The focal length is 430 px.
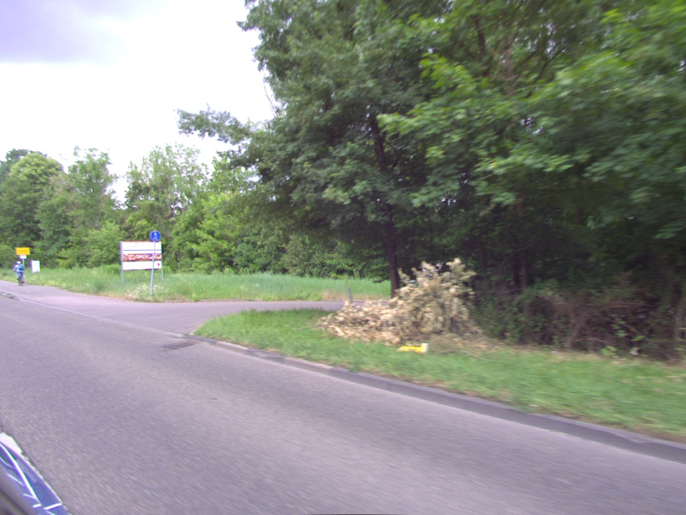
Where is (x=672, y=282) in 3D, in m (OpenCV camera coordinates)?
(5.42, 0.40, 6.85)

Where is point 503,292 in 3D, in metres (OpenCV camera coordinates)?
(3.41, 0.71, 8.99)

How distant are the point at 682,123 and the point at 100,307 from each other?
658 inches

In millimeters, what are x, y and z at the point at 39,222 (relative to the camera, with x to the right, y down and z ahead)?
(-55387, -6301, 80192)

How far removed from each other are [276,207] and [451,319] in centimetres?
530

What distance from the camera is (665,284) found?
697 centimetres

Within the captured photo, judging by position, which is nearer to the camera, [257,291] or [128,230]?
[257,291]

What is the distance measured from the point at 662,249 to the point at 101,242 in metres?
59.5

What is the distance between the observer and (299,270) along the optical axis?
3357 centimetres

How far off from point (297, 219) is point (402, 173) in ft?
12.7

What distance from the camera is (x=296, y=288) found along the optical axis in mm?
21293

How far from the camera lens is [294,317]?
33.4ft

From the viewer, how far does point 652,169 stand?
5477mm

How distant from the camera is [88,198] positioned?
62443mm

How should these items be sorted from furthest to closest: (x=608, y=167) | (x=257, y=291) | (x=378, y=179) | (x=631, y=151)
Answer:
(x=257, y=291) → (x=378, y=179) → (x=608, y=167) → (x=631, y=151)

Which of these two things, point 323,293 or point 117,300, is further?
point 323,293

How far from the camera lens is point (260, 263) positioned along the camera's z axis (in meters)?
38.3

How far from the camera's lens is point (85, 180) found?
206 ft

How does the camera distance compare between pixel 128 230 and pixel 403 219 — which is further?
pixel 128 230

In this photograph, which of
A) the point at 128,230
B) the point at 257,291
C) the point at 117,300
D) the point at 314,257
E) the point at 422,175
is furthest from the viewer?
the point at 128,230

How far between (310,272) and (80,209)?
2290 inches

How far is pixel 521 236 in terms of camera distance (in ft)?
30.0

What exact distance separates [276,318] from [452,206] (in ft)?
16.8
